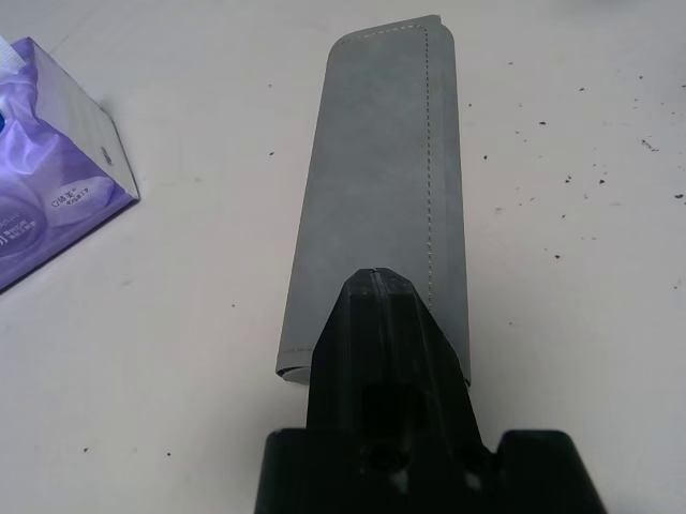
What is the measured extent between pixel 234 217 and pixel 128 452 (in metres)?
0.10

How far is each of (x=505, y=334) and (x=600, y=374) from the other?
0.091 feet

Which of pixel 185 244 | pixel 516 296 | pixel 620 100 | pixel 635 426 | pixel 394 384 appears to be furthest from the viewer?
pixel 185 244

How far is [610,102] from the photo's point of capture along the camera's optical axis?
16.2 centimetres

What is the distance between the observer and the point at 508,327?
0.439 ft

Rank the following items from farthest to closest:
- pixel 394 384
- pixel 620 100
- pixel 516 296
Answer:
pixel 620 100 → pixel 516 296 → pixel 394 384

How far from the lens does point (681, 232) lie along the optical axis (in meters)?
0.13

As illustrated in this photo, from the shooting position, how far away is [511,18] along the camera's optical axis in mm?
202

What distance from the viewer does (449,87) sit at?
0.16 meters

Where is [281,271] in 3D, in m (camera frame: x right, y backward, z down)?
(-0.025, -0.170, 0.005)

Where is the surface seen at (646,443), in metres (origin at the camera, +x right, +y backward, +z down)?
(0.079, -0.109, 0.048)

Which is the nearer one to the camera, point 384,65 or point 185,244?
point 384,65

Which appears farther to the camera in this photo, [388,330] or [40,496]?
[40,496]

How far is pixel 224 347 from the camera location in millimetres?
163

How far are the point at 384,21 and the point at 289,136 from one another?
0.291ft

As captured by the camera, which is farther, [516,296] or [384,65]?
[384,65]

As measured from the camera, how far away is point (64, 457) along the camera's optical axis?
161 mm

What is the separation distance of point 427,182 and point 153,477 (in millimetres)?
139

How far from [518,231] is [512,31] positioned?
112 mm

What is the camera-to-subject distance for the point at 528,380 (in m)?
0.12

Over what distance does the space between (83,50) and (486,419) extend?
0.39 metres

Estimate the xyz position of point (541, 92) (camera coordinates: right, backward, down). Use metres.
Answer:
(0.083, -0.174, -0.070)

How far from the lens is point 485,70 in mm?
191
